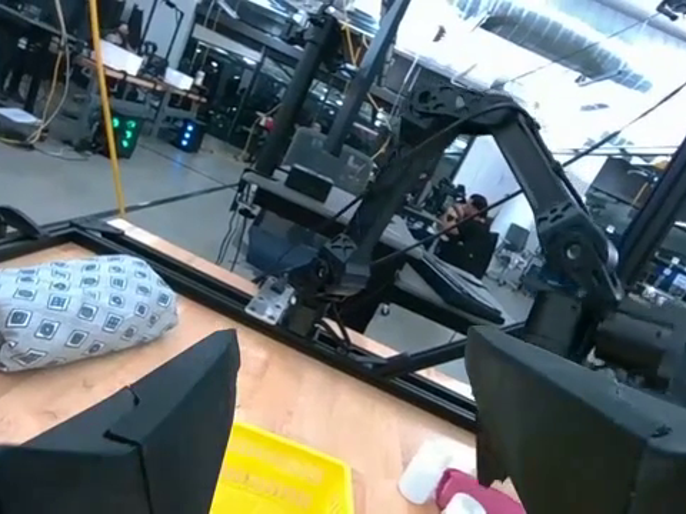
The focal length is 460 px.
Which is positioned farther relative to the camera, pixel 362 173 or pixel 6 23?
pixel 6 23

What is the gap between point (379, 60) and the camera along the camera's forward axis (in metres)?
1.07

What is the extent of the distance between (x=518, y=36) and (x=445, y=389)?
13.785ft

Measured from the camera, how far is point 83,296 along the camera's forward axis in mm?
432

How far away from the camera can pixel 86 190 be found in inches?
129.35

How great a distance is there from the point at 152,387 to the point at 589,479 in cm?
6.7

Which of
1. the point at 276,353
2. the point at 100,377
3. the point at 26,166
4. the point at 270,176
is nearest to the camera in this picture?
the point at 100,377

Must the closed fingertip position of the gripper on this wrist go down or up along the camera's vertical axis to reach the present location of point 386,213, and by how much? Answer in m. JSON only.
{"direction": "up", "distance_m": 0.080}

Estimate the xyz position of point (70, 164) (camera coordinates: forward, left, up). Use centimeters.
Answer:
(366.1, 224.8, 76.2)

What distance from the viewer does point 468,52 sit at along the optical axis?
4.62 metres

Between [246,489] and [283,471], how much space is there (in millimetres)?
35

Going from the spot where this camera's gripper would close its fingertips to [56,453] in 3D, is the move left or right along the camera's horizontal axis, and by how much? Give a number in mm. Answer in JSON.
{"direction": "left", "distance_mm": 29}

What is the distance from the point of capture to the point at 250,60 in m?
5.05

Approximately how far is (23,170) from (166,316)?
3.34m

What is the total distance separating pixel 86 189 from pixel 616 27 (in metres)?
4.32

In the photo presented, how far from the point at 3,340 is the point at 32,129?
4162 mm

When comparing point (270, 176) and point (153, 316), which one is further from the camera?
point (270, 176)

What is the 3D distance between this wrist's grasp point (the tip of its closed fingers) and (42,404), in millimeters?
375

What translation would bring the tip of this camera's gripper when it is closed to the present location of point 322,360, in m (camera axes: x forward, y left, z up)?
(0.571, 0.034, -0.133)

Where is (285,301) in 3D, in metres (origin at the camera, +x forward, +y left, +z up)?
(0.740, 0.094, -0.072)

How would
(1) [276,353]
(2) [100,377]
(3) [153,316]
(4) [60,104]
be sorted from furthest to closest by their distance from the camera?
(4) [60,104]
(1) [276,353]
(3) [153,316]
(2) [100,377]

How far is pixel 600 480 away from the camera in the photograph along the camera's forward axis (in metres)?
0.07

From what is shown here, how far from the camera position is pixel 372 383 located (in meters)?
0.69

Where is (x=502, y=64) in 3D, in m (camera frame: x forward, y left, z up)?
(4.595, -1.535, 1.862)

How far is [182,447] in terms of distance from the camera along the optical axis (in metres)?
0.07

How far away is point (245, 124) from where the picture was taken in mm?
5309

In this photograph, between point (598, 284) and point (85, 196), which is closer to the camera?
point (598, 284)
